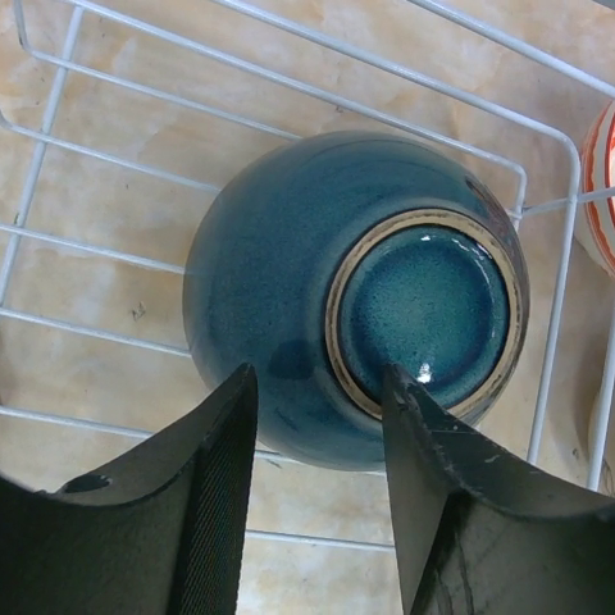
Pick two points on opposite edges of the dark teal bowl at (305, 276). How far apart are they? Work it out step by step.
Physical span ≈ 10.6 cm
Edge pixels: (198, 372), (510, 222)
Span in the image = √((510 - 198)² + (372 - 222)²) = 346 px
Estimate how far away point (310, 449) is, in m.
0.160
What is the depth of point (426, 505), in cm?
8.7
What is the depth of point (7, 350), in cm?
20.4
